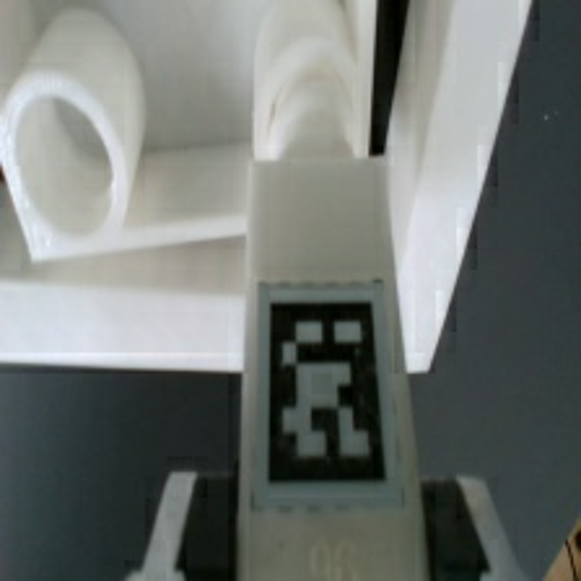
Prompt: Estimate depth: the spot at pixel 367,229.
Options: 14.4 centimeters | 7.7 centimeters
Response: 7.7 centimeters

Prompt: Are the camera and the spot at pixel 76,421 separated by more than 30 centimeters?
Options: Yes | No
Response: No

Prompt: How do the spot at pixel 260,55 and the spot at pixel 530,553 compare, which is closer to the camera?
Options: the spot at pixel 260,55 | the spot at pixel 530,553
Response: the spot at pixel 260,55

